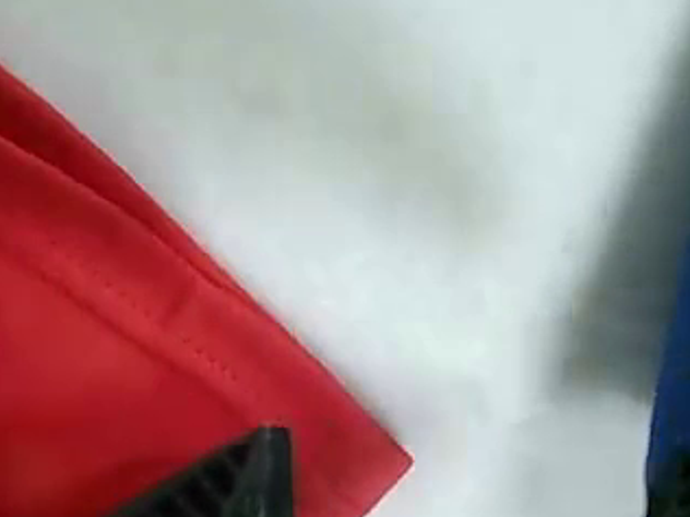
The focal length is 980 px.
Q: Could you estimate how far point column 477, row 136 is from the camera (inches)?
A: Around 5.5 inches
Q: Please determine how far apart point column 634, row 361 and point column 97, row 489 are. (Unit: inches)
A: Around 3.5 inches
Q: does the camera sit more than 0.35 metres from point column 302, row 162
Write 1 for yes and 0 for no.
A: 0
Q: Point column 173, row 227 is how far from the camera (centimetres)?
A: Around 14.7 centimetres
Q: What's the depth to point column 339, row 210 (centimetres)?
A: Around 14.6 centimetres
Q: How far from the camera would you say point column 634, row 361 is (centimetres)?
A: Around 15.4 centimetres
